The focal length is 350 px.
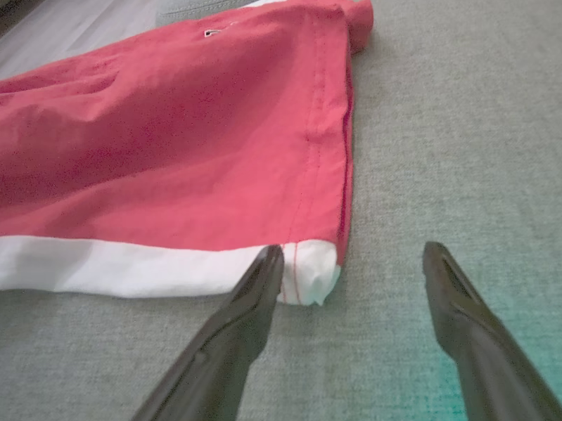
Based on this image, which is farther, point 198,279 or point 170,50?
point 170,50

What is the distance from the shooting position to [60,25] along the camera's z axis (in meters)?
1.952

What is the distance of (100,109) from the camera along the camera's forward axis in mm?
167

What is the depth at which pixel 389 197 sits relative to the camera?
13.1 centimetres

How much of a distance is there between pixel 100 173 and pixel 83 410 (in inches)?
3.96

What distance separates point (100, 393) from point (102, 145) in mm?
104

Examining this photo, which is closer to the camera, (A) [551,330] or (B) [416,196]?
(A) [551,330]

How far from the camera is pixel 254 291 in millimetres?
91

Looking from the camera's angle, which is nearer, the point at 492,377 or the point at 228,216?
the point at 492,377

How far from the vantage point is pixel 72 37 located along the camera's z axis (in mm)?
1764

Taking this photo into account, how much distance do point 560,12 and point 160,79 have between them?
216mm

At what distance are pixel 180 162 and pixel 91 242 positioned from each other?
51mm

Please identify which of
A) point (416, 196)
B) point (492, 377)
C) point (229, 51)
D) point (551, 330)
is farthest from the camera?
point (229, 51)

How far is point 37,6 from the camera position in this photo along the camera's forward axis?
2394 millimetres

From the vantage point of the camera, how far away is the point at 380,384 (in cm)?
9.6

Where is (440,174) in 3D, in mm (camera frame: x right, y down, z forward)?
(63, -15, 129)

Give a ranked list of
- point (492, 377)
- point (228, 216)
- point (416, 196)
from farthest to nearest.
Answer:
point (228, 216), point (416, 196), point (492, 377)

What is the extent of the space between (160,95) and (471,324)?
158 mm

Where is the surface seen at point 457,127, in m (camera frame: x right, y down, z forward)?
(0.076, -0.036, 0.141)

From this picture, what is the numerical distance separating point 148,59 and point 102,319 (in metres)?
0.116

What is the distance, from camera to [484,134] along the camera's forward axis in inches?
5.27

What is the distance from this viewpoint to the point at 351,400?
0.097 m

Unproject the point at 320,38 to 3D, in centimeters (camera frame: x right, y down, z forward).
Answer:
(2.0, -8.6, 17.5)
